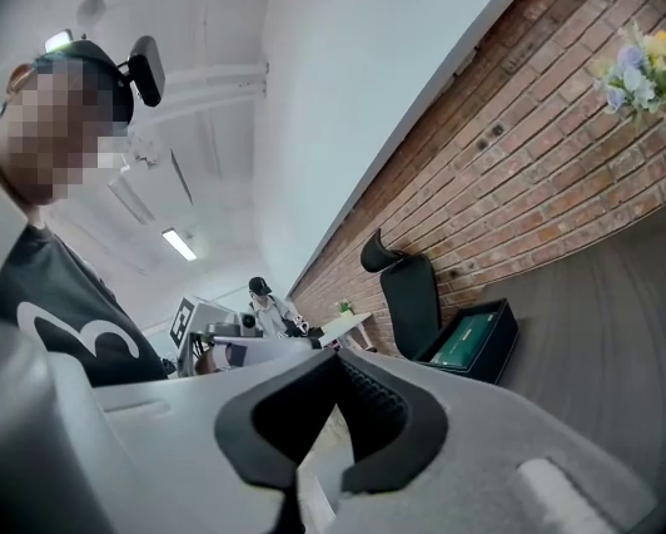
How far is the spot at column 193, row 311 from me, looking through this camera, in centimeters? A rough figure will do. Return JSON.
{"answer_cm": 17}
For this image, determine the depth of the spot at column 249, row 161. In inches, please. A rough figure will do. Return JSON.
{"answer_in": 80}
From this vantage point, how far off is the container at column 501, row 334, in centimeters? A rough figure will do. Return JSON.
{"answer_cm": 26}
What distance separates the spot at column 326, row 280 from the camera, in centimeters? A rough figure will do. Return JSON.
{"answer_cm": 184}
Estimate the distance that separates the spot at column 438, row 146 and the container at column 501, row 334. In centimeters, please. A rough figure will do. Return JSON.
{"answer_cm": 62}
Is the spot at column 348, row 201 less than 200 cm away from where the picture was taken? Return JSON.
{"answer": true}
